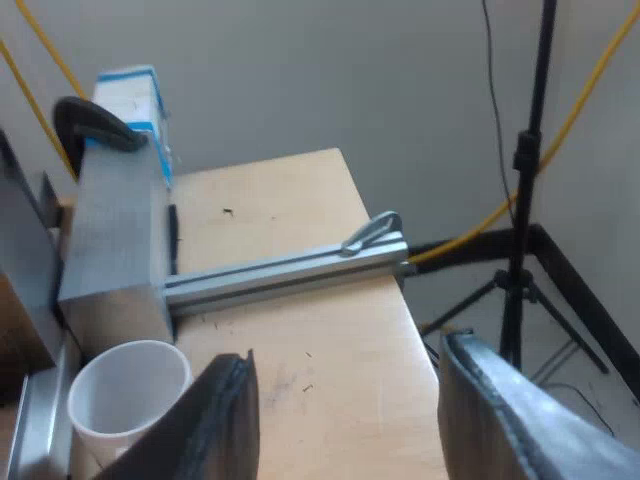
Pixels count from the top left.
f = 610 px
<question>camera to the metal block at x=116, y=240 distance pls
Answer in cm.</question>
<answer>56.8</answer>
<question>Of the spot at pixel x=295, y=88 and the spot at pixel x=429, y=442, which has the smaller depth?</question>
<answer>spot at pixel x=429, y=442</answer>
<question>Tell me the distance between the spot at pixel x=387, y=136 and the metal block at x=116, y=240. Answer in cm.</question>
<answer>100.1</answer>
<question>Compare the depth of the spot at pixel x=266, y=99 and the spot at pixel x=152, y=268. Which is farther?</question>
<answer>spot at pixel x=266, y=99</answer>
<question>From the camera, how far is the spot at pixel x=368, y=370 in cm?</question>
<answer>52.8</answer>
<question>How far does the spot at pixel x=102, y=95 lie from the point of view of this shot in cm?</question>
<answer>83.3</answer>
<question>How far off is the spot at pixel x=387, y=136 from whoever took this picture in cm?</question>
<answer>147.2</answer>
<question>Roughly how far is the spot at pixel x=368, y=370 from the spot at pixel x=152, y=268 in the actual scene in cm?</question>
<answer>21.0</answer>
